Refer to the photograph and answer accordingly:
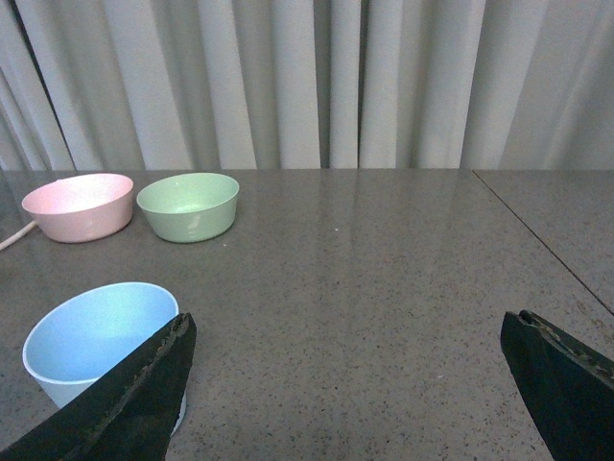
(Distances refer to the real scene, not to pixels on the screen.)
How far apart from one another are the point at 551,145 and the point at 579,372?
719mm

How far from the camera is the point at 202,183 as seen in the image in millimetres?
509

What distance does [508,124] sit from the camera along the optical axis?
621 millimetres

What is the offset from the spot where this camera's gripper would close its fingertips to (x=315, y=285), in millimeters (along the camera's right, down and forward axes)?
(-1, 26, 269)

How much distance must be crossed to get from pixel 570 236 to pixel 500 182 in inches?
6.52

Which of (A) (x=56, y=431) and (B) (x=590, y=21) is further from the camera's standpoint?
(B) (x=590, y=21)

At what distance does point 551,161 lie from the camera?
67.9cm

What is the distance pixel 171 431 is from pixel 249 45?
0.592 m

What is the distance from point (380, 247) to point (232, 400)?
0.781 feet

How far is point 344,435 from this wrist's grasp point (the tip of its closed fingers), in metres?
0.172

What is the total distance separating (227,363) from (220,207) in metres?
0.195

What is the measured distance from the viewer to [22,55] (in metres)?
0.559

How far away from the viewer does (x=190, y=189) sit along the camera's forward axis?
0.510m

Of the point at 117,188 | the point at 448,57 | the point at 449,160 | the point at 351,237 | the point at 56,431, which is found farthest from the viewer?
the point at 449,160

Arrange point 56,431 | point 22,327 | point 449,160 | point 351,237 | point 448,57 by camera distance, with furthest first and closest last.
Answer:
point 449,160 → point 448,57 → point 351,237 → point 22,327 → point 56,431

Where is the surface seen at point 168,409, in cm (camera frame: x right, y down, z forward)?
(-3.1, 3.9, 8.5)

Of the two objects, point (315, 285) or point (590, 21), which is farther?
point (590, 21)

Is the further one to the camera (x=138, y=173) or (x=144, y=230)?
(x=138, y=173)

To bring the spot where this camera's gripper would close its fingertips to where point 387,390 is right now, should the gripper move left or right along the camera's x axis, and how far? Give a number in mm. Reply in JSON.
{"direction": "right", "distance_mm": 48}

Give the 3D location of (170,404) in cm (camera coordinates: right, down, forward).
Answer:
(-3.1, 3.8, 8.6)

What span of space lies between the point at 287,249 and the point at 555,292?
269 millimetres

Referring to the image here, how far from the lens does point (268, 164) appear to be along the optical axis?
0.674m

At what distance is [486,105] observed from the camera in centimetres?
60.2

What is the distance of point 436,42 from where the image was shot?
55.7 centimetres

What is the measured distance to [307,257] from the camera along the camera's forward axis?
0.412m

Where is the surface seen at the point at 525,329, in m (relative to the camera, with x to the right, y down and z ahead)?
(0.052, 0.023, 0.091)

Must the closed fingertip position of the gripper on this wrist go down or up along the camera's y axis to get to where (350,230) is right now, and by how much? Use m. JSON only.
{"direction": "up", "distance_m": 0.028}
